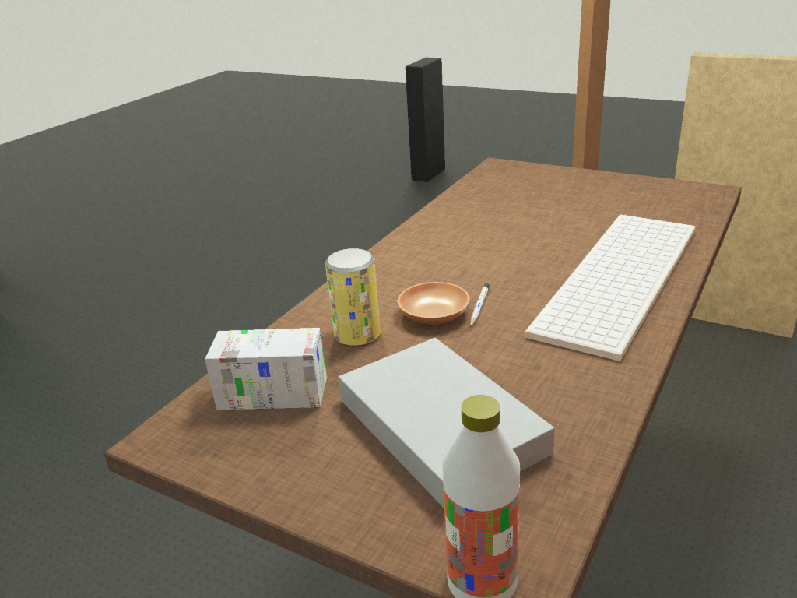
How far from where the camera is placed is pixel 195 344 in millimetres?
2518

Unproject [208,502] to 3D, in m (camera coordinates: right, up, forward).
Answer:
(-0.202, -0.216, 0.769)

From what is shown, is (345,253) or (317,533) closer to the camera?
(317,533)

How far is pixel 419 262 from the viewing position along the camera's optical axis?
1214mm

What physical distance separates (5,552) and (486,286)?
1.406 metres

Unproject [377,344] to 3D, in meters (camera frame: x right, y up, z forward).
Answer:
(-0.030, -0.063, 1.001)

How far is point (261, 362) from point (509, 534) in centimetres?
38.4

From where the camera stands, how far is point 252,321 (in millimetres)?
2629

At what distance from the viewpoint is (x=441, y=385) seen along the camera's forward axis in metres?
0.848

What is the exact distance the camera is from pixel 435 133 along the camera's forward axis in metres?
3.728

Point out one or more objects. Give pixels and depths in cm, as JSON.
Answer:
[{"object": "can", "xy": [353, 297], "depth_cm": 95.7}, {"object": "bottle", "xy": [481, 504], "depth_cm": 56.5}]

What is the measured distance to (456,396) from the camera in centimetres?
82.7

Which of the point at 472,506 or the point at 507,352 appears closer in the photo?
the point at 472,506

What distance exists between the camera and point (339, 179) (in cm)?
388.4

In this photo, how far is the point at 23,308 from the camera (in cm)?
282.8

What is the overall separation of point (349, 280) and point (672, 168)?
3201mm

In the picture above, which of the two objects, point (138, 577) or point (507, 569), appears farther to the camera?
point (138, 577)

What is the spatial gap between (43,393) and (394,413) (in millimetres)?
1894
